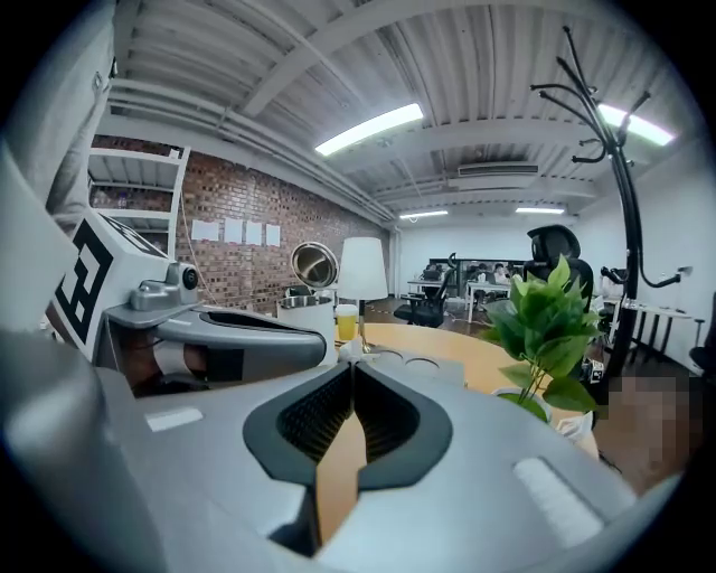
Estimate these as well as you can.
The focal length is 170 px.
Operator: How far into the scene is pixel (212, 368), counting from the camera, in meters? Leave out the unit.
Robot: 0.07
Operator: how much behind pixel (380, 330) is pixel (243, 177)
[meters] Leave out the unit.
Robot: 0.95
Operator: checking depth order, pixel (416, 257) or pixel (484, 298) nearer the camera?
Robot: pixel (484, 298)
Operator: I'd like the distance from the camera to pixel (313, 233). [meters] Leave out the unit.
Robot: 2.85
